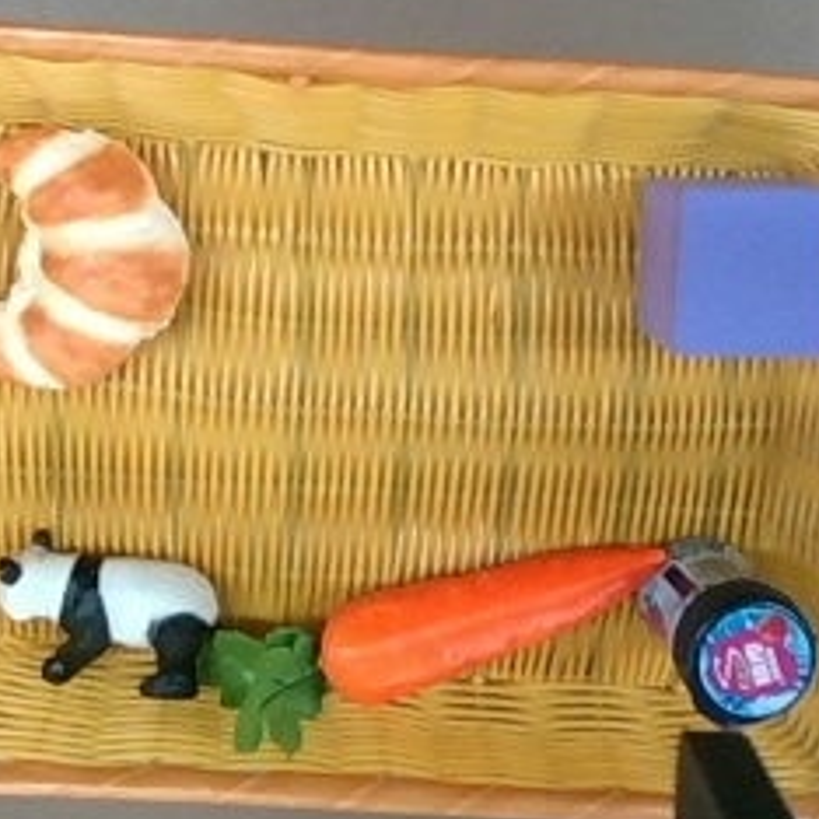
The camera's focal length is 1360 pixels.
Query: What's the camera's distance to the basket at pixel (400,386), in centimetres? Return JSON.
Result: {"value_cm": 54.9}
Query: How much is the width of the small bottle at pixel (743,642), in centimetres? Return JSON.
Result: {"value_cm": 4.4}
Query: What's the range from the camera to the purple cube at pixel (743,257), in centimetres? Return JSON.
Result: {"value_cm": 48.0}
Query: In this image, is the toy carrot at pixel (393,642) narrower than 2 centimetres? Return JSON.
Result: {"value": false}
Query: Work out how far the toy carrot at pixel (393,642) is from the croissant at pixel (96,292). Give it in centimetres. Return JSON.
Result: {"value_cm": 17.9}
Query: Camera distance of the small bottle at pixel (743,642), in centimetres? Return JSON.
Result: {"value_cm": 47.8}
